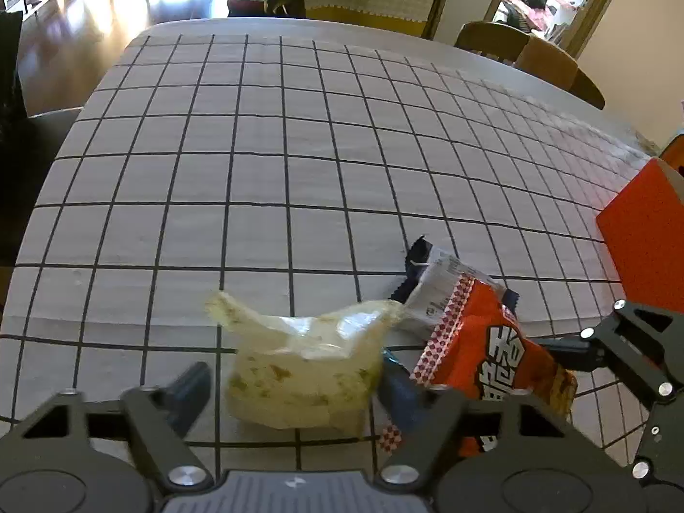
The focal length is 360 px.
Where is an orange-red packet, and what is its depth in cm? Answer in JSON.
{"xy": [476, 352], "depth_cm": 15.5}
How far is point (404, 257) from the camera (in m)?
0.221
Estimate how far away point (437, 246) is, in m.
0.230
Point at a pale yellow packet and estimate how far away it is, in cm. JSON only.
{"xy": [299, 371], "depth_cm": 12.6}
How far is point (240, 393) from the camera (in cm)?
13.2
